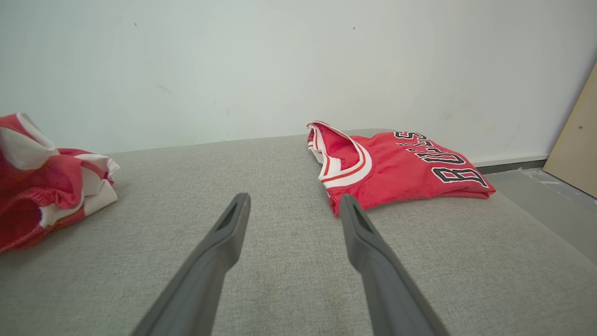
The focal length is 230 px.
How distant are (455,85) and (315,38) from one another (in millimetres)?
474

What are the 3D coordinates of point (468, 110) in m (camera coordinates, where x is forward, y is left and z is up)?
(0.757, -0.586, 0.195)

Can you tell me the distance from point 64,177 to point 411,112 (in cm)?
82.1

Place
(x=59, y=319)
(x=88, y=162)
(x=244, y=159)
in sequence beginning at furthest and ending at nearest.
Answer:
(x=244, y=159) → (x=88, y=162) → (x=59, y=319)

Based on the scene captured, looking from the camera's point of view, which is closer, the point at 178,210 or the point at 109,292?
the point at 109,292

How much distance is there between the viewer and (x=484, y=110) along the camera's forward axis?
2.502 feet

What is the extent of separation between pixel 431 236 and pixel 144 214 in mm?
302

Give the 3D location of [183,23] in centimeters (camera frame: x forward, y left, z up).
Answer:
(56.0, 27.8, 36.0)

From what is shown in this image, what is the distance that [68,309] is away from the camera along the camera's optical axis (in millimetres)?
170

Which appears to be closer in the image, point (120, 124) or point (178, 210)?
point (178, 210)

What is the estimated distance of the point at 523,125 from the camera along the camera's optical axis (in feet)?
2.66

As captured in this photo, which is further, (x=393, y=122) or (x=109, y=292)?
(x=393, y=122)

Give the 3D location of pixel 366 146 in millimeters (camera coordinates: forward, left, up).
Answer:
(322, -100, 29)

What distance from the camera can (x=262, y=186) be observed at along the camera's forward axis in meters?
0.29

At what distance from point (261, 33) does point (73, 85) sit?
525mm

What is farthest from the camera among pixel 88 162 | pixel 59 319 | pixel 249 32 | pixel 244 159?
pixel 249 32

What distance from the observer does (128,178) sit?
1.069 feet

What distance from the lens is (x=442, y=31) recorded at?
2.061 ft

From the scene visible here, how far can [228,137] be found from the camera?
28.13 inches

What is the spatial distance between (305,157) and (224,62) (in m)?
0.42

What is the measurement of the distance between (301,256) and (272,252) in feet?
0.09

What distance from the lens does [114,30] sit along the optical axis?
1.803ft

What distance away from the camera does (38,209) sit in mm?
200
